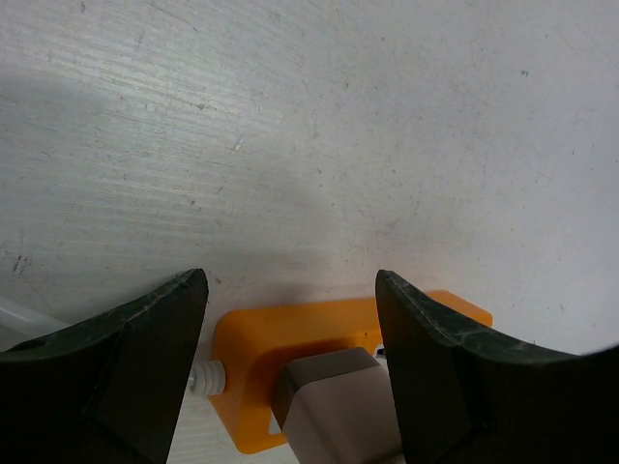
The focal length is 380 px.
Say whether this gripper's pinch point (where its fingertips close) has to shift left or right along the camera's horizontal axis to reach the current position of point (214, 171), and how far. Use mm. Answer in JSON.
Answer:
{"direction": "left", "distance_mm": 28}

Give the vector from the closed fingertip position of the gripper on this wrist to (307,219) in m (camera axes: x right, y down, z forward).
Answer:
(0.008, -0.024, 0.022)

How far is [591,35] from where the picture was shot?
0.835 feet

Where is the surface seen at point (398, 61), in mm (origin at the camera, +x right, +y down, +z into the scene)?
(45, -81, 175)

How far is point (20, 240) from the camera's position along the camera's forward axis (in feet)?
0.383

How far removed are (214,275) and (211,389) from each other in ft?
0.145

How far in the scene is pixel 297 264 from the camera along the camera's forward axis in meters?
0.175

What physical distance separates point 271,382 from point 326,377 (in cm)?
2.1

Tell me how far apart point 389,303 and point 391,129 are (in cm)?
9.5

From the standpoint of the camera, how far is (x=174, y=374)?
4.64 inches

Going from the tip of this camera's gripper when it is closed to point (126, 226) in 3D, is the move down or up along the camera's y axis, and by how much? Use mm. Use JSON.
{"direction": "up", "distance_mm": 20}

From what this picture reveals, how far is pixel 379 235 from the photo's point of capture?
0.198 meters

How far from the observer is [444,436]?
0.255ft

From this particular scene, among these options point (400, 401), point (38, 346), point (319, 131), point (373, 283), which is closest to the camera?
point (38, 346)

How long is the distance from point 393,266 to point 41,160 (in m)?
0.166

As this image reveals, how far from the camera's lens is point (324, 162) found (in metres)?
0.169

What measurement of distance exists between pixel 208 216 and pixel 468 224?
0.167 metres

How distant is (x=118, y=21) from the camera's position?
0.115m

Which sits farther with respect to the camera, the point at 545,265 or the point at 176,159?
the point at 545,265

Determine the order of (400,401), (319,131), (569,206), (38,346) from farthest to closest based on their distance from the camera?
1. (569,206)
2. (319,131)
3. (400,401)
4. (38,346)

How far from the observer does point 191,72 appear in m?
0.130

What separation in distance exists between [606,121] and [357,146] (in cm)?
25.4

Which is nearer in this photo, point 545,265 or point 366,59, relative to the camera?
point 366,59

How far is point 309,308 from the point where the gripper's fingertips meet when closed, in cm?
3.5

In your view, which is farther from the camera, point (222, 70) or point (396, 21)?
point (396, 21)

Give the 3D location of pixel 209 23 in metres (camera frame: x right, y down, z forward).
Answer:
(-0.032, -0.073, 0.129)

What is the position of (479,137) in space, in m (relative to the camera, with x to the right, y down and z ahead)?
(0.103, -0.057, 0.220)
